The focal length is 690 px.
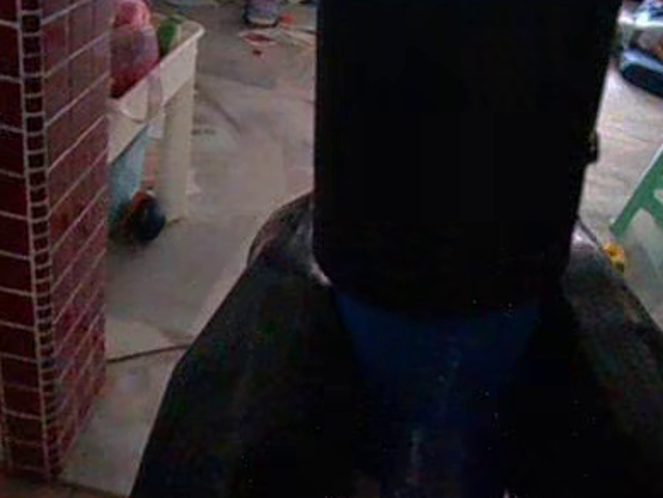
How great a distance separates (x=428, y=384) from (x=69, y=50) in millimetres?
663

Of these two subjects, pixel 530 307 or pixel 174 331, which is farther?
pixel 174 331

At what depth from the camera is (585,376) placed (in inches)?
2.42

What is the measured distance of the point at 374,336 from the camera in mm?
67

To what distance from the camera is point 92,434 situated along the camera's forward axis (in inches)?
39.37

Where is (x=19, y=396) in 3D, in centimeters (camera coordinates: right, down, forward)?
(-36.5, 17.1, 84.5)

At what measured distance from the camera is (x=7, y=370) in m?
0.822

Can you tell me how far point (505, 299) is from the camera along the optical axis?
0.065 m

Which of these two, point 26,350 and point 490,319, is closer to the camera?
point 490,319

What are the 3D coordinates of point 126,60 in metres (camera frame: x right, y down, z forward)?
(-0.285, -0.263, 0.958)

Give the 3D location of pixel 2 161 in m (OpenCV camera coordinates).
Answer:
(-0.304, -0.082, 0.648)

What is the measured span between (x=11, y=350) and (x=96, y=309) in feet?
0.478

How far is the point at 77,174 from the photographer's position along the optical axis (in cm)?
74.8

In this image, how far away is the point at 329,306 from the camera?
6.7 cm

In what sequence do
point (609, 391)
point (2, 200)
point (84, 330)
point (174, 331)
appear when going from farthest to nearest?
point (174, 331) > point (84, 330) > point (2, 200) > point (609, 391)

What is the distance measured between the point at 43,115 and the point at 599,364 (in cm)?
64.7

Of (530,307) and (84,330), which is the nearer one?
(530,307)

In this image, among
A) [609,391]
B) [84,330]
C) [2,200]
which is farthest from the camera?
[84,330]

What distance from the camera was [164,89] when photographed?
3.667 feet

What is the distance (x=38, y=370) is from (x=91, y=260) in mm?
139

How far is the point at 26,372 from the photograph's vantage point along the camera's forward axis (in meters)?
0.818

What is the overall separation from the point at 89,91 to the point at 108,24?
2.92 inches

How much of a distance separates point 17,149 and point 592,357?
66.1 cm
